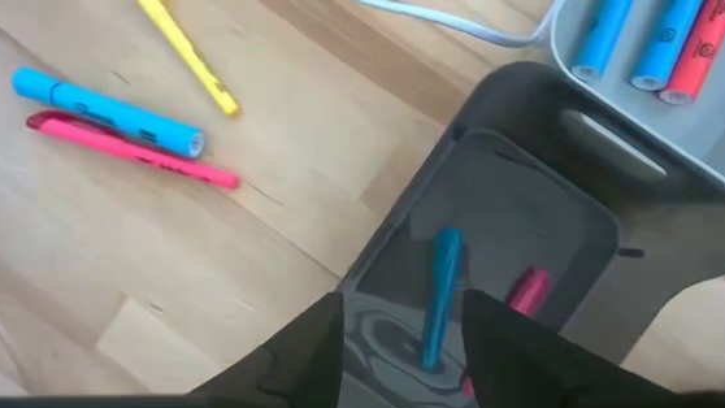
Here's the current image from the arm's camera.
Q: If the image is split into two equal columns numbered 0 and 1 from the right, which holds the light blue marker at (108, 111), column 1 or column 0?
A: Column 1.
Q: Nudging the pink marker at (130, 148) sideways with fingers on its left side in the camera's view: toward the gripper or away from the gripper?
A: Toward the gripper.
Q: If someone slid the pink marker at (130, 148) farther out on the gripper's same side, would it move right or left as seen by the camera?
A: Left.
